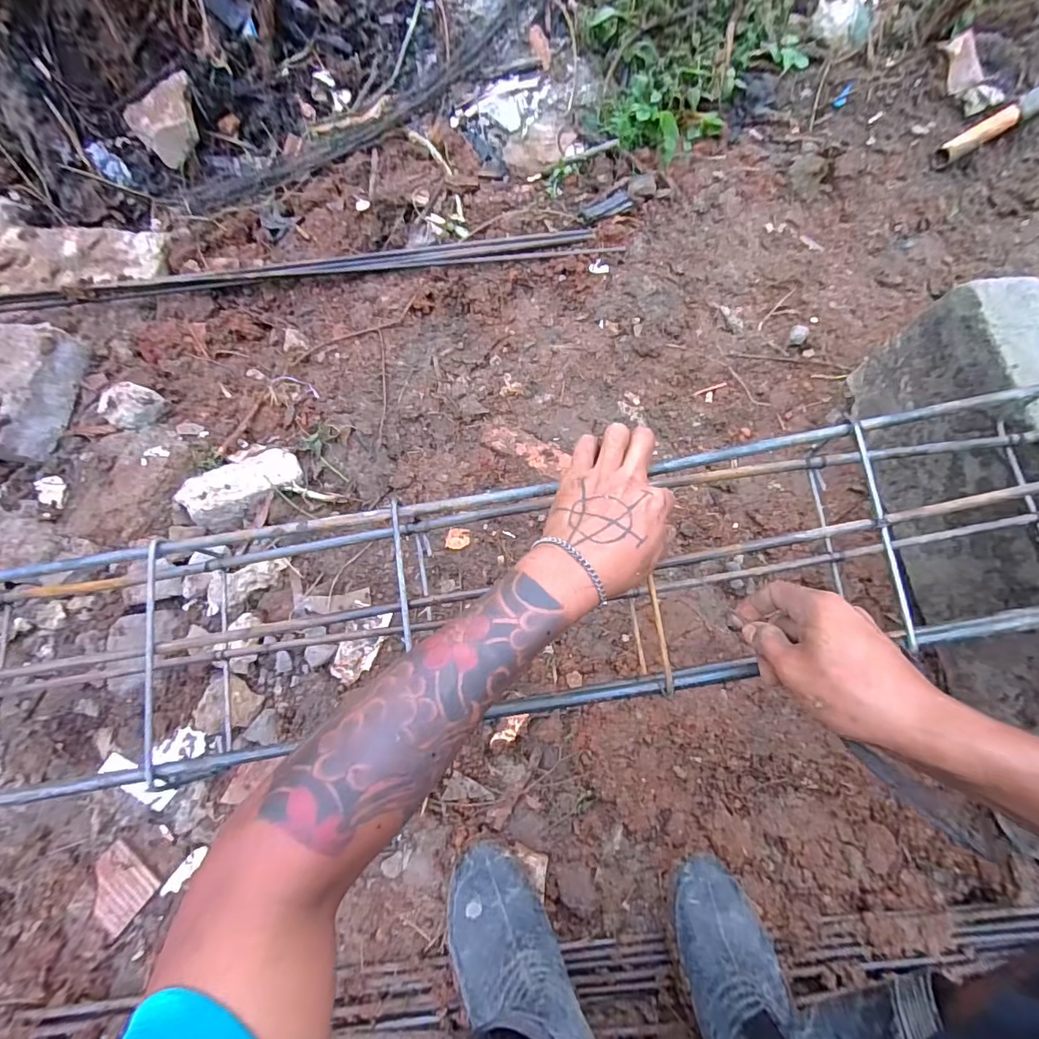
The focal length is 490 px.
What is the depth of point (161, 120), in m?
0.88
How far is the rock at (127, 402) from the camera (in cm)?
75.1
